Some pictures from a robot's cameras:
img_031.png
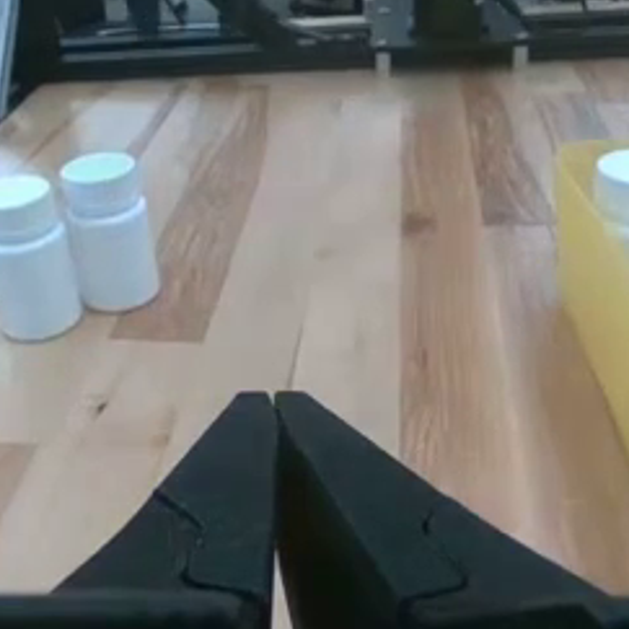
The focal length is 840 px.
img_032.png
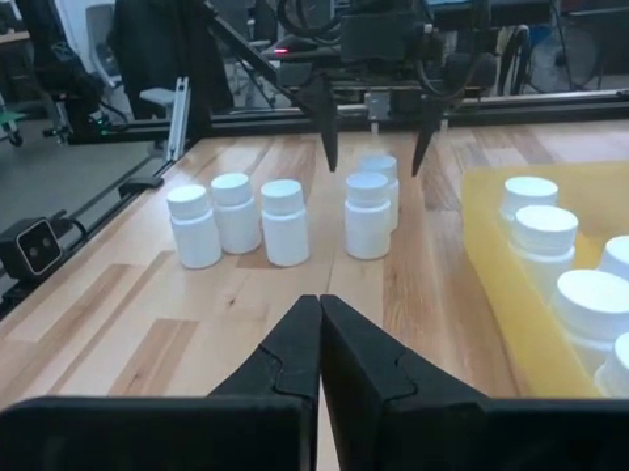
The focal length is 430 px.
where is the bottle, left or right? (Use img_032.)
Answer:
left
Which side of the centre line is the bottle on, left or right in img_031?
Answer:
left
